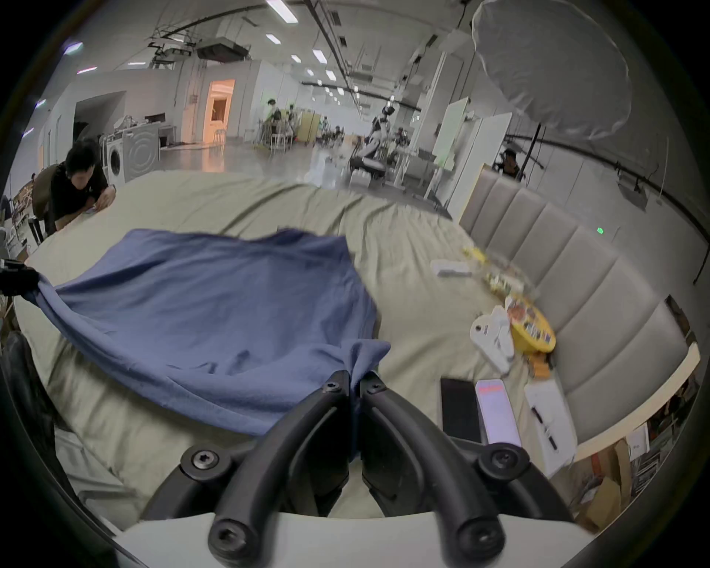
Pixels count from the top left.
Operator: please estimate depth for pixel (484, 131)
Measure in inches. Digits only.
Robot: 81.3
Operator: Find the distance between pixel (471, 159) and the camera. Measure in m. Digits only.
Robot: 2.452
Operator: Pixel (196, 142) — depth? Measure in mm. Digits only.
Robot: 4493
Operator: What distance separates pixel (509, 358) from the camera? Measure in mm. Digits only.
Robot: 340
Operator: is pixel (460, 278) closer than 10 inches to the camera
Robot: no
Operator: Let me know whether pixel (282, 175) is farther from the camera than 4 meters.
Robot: no
